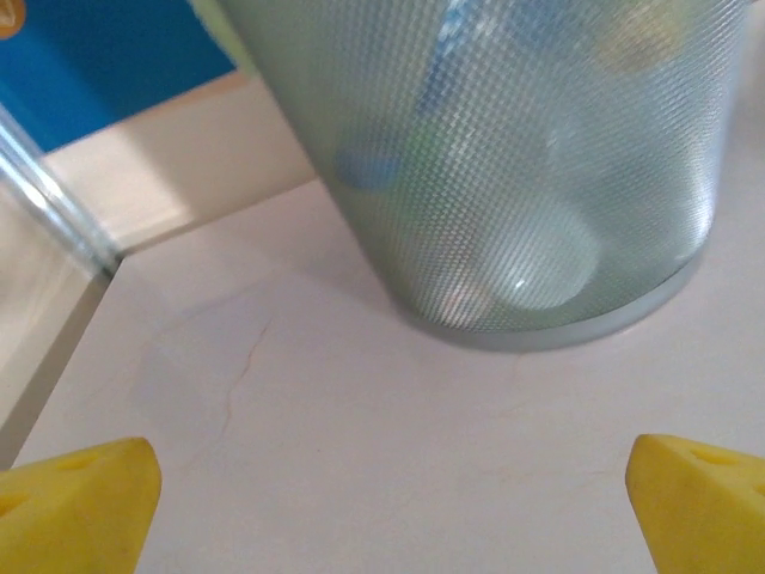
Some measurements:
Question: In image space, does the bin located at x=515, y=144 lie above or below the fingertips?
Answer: above

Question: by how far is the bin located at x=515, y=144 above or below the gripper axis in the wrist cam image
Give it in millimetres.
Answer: up 45

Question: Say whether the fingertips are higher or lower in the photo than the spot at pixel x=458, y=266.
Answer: lower

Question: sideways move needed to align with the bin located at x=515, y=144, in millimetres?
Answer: right 46

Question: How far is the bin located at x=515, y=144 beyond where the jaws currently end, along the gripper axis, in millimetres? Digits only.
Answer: 108

